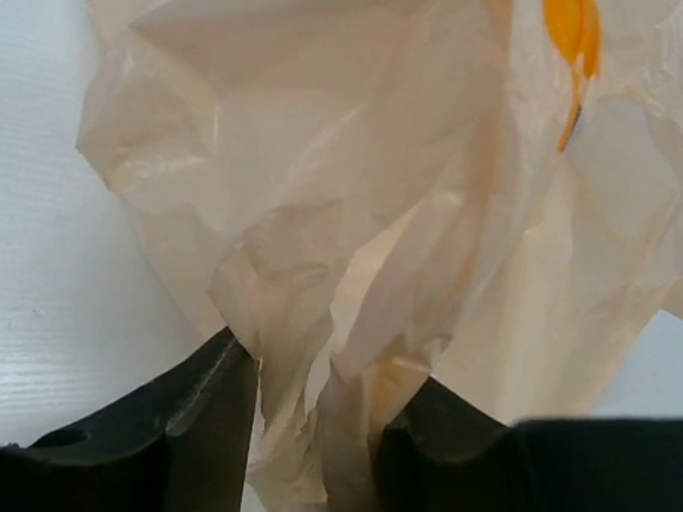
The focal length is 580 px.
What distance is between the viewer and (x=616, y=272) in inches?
10.39

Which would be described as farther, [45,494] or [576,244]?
[576,244]

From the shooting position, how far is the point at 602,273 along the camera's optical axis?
10.55 inches

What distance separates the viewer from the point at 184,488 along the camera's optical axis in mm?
80

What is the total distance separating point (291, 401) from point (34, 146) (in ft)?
0.654

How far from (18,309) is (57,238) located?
3.4cm

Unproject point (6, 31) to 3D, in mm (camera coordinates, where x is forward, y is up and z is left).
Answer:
(257, 101, 151)

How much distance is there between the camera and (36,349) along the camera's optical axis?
226 millimetres

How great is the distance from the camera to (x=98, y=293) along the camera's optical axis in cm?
24.3

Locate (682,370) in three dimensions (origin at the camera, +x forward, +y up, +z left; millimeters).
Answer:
(409, -81, -240)

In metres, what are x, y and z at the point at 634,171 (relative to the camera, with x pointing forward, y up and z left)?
(0.246, 0.036, -0.124)

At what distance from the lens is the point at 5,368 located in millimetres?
219

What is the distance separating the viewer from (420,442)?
7.0 cm

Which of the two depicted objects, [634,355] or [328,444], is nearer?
[328,444]

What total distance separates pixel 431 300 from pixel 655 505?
2.63 inches

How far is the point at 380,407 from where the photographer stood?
9.0 cm

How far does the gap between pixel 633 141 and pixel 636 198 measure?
0.025m

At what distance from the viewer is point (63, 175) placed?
25.1 cm

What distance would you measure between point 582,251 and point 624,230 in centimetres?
2.1

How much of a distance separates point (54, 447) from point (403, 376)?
0.173 ft

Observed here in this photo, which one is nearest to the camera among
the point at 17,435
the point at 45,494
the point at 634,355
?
the point at 45,494

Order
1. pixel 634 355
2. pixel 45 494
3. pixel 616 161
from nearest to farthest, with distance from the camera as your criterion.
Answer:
1. pixel 45 494
2. pixel 616 161
3. pixel 634 355

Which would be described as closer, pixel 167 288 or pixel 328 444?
pixel 328 444
